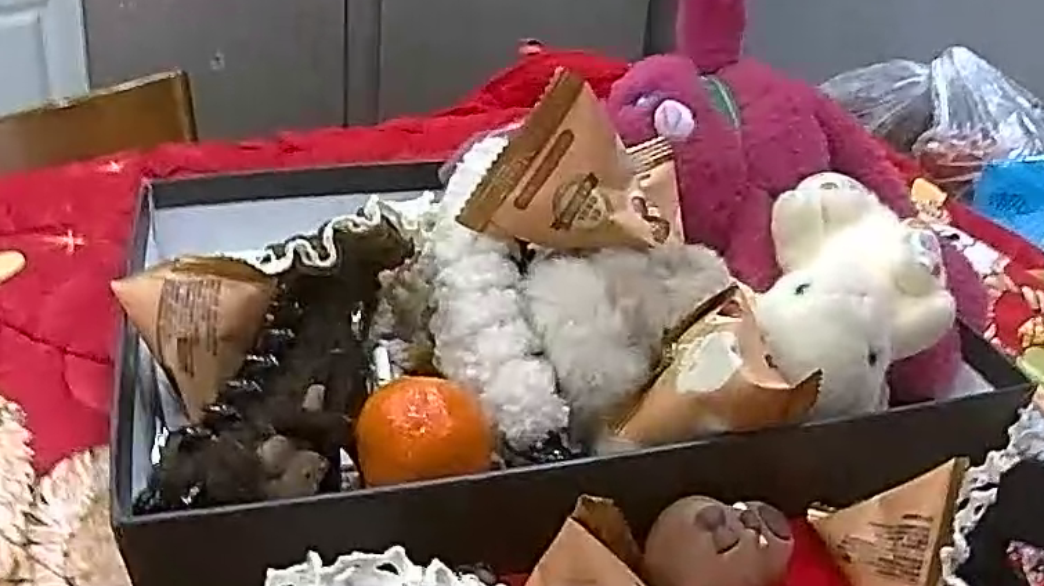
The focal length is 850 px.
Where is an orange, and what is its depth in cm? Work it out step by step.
Location: (416, 424)
Opposite edges: (356, 436), (486, 418)
Span in the image = √((486 − 356)² + (436 − 418)²) = 131 px
Real span ≈ 3.5 cm
Distance = focal length × real span ÷ span in the image = 850 × 3.5 ÷ 131 = 22.7 cm
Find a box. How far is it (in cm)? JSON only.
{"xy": [194, 563], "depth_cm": 20.3}
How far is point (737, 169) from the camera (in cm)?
28.9
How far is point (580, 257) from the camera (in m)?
0.252
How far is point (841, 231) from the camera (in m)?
0.269
